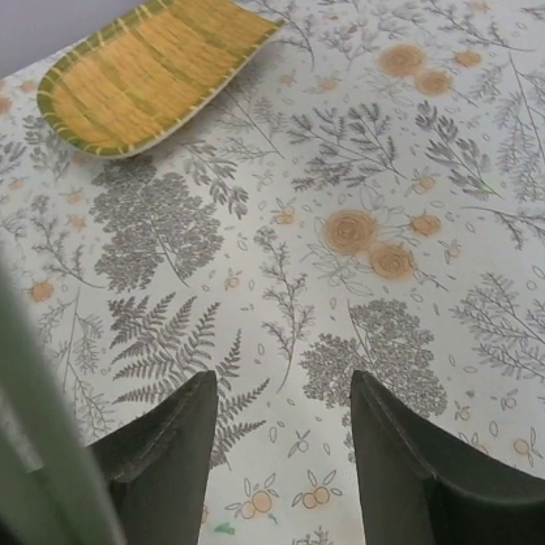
The gripper is, relative to the flowery cloth near column 441, row 196 in this image, on the left.
Horizontal move in the image needed to bring the flowery cloth near column 441, row 196 to the leaf-printed tray near column 134, row 81: left.
The leaf-printed tray near column 134, row 81 is the target; the vertical direction the flowery cloth near column 441, row 196 needs to travel in the image is up.
